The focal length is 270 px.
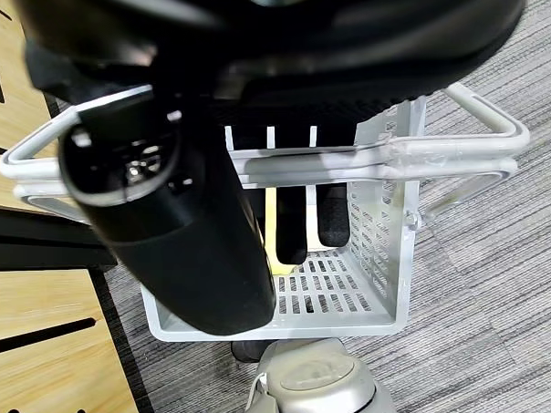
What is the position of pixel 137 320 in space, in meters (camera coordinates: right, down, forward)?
(-0.322, 0.265, 0.630)

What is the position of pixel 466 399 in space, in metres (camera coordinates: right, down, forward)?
(0.358, 0.363, 0.511)

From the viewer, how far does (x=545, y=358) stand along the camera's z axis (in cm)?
50.0

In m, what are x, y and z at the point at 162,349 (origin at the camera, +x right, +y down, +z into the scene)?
(-0.256, 0.324, 0.612)

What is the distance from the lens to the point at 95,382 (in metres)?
0.44

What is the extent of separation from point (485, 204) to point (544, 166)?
134 millimetres

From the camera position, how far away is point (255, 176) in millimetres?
110

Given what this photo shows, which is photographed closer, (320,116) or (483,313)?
(320,116)

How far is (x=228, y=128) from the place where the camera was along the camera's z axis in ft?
0.32

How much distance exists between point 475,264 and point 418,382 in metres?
0.26

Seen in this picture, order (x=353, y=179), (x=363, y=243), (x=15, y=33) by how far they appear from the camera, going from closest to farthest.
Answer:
(x=353, y=179) < (x=363, y=243) < (x=15, y=33)

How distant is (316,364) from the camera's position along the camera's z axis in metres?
0.26

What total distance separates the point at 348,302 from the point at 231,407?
1.401 ft

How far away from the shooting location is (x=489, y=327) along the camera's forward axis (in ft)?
1.72

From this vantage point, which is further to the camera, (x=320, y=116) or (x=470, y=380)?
(x=470, y=380)

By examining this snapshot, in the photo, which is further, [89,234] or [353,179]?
[89,234]

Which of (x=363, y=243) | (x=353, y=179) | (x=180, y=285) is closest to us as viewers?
(x=180, y=285)

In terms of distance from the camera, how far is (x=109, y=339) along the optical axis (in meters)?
0.51

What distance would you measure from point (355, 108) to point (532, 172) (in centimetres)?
69.1

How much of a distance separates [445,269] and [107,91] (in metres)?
0.64

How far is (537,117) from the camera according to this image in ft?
1.86

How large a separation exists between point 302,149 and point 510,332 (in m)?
0.65

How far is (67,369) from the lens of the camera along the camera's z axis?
410mm
